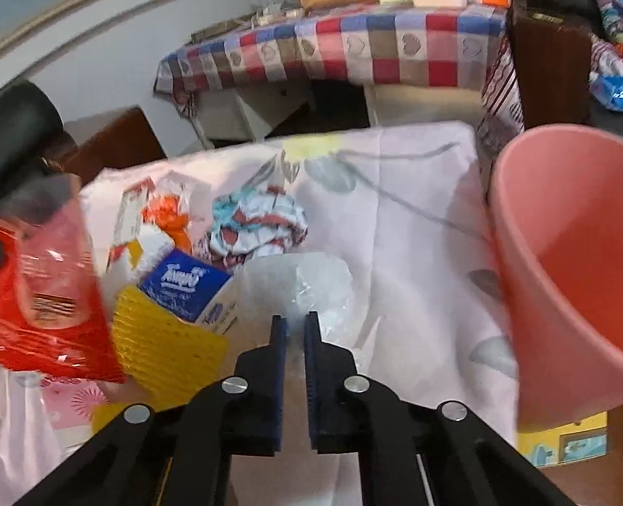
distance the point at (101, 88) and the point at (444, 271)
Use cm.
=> ~135.3 centimetres
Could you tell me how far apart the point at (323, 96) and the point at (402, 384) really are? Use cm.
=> Somewhere around 154.5 centimetres.
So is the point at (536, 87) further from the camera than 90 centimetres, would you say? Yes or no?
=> no
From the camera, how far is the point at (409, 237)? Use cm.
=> Roughly 20.7 centimetres from the viewpoint.
